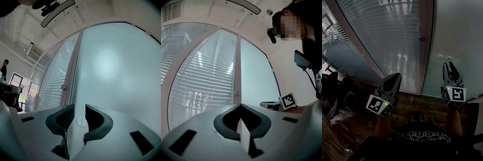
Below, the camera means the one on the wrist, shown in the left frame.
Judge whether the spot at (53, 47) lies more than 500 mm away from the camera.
yes

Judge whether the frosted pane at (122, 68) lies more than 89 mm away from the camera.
yes

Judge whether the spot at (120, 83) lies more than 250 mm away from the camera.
no

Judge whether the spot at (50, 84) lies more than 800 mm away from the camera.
no

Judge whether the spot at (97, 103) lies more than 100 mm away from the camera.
yes

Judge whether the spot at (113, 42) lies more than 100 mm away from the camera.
yes

